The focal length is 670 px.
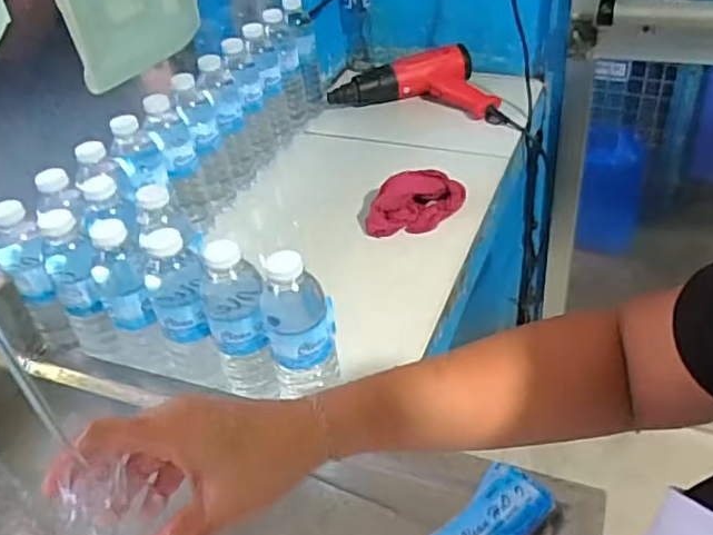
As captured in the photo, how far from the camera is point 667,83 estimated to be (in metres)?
2.00

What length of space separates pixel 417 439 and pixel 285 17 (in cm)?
86.7

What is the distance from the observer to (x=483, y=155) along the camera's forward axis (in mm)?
1073

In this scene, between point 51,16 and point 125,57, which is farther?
point 125,57

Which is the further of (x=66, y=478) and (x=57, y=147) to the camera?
(x=57, y=147)

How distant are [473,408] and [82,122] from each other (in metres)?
0.60

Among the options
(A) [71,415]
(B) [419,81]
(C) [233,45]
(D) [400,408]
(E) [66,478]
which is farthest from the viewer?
(B) [419,81]

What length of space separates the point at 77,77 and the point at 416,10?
0.68m

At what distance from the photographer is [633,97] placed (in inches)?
80.18

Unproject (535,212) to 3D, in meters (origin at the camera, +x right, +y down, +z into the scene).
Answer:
(0.388, -0.118, 1.431)

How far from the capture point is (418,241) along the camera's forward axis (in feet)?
3.00

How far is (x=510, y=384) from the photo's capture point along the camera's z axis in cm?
40.7

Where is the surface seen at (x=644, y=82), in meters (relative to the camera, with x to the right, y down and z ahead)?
(0.885, -0.566, 2.013)

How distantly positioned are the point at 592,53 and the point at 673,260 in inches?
38.29

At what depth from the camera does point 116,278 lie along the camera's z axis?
27.74 inches

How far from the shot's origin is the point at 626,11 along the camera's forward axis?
3.417ft

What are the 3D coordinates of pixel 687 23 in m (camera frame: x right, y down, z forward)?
(0.515, -0.378, 1.016)

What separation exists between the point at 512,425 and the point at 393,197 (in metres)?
0.55

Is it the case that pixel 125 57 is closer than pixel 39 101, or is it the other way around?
pixel 39 101

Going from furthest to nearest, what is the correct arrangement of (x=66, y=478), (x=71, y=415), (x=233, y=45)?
(x=233, y=45)
(x=71, y=415)
(x=66, y=478)

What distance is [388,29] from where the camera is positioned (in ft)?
4.22

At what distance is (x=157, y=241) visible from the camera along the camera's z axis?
0.61m

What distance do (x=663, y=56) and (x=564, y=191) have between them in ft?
1.28
